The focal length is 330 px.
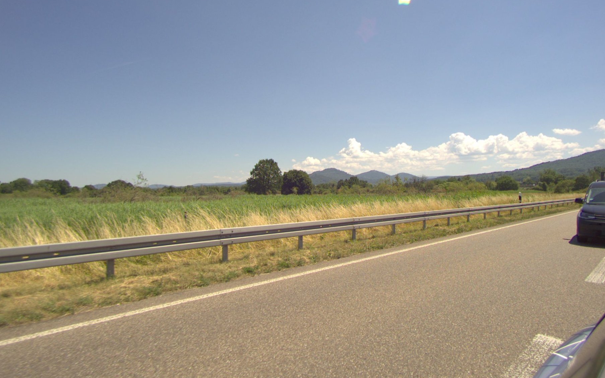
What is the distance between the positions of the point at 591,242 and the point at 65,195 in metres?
47.1

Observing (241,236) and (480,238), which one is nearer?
(241,236)

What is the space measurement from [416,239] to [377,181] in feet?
185

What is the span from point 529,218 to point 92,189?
1637 inches

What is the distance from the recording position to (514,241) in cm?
935

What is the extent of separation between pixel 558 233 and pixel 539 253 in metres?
4.84

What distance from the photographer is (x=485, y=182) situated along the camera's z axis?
77288 millimetres

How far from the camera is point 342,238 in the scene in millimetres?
9028

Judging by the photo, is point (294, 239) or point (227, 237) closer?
point (227, 237)

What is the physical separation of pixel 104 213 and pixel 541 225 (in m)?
23.7

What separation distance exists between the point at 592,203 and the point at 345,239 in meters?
7.33

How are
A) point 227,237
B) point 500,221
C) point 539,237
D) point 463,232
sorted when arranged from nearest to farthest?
point 227,237 → point 539,237 → point 463,232 → point 500,221

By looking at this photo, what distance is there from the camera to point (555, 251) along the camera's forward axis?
790cm

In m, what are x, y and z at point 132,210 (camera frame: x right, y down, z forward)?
(-11.81, 1.41, 22.87)

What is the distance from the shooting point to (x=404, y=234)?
10428 mm

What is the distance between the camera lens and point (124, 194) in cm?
3856

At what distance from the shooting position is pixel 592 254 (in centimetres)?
765

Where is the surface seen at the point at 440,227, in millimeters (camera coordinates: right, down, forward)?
(4857, 1297, 11818)

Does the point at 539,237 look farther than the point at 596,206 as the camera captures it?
Yes

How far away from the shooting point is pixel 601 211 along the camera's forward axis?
9123mm

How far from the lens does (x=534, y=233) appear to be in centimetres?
1128

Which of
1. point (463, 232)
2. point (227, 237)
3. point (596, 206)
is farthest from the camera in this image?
point (463, 232)

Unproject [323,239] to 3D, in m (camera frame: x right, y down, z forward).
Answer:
(0.55, 1.27, 8.82)
